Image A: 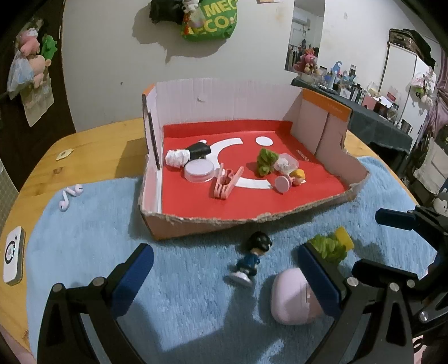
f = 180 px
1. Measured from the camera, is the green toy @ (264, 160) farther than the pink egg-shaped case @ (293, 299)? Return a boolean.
true
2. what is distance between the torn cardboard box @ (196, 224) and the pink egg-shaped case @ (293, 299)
97 millimetres
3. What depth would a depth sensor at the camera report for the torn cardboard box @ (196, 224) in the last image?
131 millimetres
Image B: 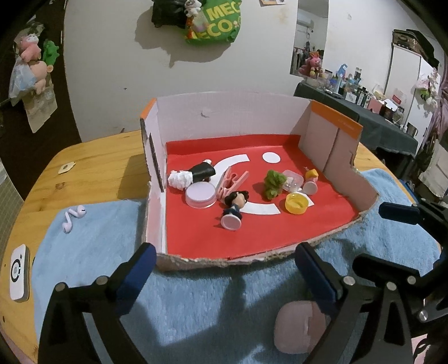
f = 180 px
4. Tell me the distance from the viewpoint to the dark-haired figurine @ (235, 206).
189 millimetres
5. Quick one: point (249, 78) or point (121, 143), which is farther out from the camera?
point (249, 78)
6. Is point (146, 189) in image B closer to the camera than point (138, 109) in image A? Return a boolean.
true
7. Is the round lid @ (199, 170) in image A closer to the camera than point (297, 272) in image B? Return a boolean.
false
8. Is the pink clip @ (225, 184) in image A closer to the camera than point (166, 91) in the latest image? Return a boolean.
true
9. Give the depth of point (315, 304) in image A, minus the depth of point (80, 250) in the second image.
-53 millimetres
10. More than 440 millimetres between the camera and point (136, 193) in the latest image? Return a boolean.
false
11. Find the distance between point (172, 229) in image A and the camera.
139 millimetres
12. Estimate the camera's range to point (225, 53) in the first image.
996 millimetres
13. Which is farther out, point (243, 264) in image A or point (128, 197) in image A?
point (128, 197) in image A
